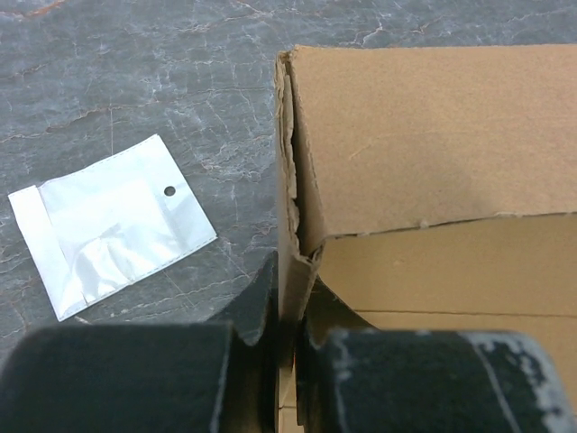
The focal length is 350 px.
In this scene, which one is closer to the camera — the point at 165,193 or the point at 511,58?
the point at 511,58

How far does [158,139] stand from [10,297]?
138 millimetres

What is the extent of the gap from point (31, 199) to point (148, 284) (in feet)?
0.321

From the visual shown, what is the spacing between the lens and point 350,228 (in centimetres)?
6.4

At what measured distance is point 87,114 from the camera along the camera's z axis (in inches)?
10.52

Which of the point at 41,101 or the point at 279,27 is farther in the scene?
the point at 279,27

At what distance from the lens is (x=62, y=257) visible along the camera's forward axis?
0.222 m

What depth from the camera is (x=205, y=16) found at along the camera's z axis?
0.328 meters

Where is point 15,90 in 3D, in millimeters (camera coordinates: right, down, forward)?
(-210, -96, 264)

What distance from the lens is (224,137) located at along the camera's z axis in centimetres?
28.1

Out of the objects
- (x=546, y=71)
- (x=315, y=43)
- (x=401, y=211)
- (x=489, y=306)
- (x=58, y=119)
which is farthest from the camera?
(x=315, y=43)

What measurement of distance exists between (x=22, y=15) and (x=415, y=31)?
0.366 metres

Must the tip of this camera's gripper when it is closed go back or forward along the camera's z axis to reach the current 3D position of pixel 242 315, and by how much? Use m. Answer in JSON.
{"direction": "back", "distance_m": 0.064}

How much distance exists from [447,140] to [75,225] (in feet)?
0.773

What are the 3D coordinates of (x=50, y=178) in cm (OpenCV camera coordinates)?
(-16.9, -2.7, 24.4)

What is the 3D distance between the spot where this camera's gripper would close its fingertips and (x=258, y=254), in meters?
0.102

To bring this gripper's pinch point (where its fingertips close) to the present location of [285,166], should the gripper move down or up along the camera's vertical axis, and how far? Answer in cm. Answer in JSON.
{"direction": "up", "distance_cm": 3.1}

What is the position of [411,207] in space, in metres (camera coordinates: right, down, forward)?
(0.022, -0.002, 0.067)

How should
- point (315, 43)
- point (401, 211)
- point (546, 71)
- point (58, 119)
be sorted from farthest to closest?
point (315, 43) → point (58, 119) → point (546, 71) → point (401, 211)

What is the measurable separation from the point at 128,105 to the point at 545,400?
308 millimetres

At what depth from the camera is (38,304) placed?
21.2 cm

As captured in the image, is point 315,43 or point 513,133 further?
point 315,43

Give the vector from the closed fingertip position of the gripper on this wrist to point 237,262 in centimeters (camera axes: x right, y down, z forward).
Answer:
(-3.7, 1.2, 9.5)

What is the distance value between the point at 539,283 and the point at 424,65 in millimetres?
195

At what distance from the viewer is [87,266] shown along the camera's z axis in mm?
223

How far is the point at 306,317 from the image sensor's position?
0.272 ft

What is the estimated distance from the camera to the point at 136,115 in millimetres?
275
